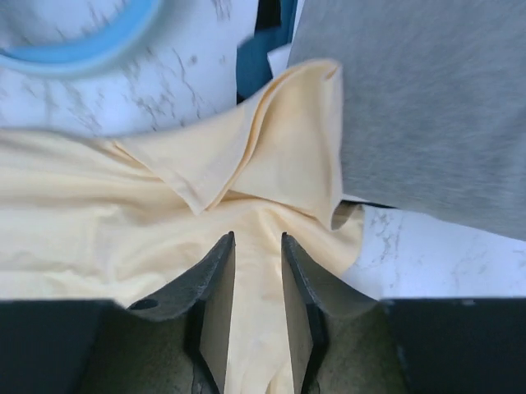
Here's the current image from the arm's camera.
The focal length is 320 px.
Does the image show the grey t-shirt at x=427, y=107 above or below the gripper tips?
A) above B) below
A
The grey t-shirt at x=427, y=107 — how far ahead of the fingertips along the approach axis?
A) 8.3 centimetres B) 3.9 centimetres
A
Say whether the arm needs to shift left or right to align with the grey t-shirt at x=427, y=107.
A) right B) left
A
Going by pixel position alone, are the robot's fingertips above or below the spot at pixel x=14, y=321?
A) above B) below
A
